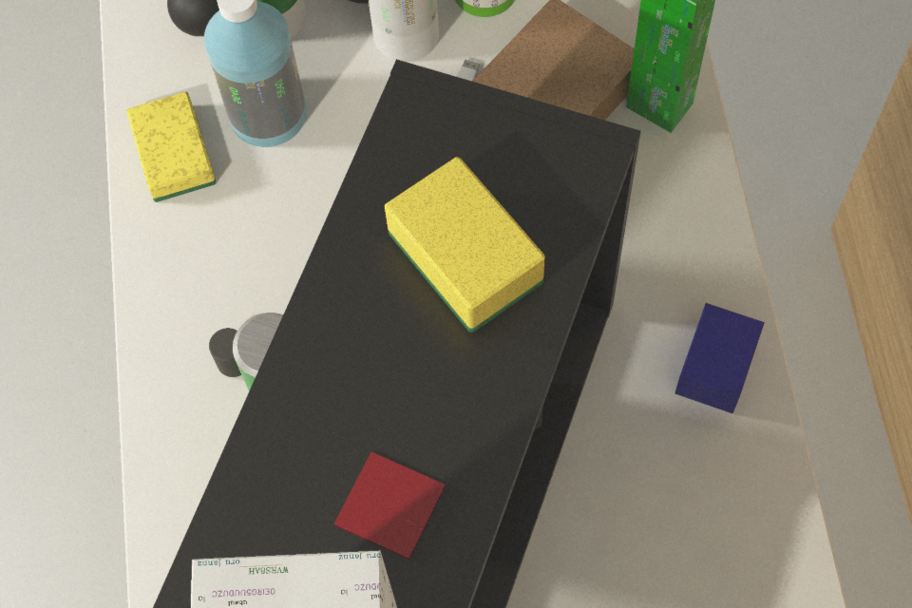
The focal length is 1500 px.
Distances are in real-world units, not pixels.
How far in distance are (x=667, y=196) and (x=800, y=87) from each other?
3.455 ft

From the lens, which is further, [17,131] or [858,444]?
[17,131]

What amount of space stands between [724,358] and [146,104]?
1.799 feet

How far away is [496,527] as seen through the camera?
2.916 ft

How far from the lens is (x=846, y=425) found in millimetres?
2045

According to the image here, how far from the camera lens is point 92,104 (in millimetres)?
2292

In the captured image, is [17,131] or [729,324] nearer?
[729,324]

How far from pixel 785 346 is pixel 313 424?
51.06 inches

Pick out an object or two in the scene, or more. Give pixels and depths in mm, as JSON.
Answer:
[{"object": "bottle", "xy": [256, 71], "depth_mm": 1219}, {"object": "cylinder", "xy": [224, 351], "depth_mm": 1207}]

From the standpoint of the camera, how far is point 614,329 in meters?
1.246

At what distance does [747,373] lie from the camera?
1.182 meters

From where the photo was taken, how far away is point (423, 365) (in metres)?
0.933

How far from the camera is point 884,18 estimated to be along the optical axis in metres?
2.312

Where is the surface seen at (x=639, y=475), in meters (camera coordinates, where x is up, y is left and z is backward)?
(-0.137, -0.146, -1.194)

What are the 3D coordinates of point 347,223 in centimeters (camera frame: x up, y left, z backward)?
(5.2, 7.1, -97.5)

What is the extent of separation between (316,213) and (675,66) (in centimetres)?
33.0

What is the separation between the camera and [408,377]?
0.930m

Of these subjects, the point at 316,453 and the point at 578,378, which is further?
the point at 578,378
